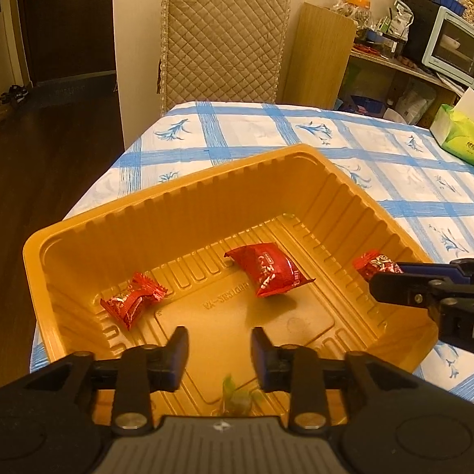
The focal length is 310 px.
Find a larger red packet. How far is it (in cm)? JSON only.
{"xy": [269, 270], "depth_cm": 22.8}
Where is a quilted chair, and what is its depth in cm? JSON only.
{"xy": [220, 49], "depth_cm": 85.4}
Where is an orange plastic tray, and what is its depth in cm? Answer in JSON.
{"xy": [163, 205], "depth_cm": 22.9}
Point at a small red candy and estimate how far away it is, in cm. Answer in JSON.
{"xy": [132, 301], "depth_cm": 21.7}
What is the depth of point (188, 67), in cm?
88.4
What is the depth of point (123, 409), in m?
0.06
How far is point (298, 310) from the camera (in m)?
0.25
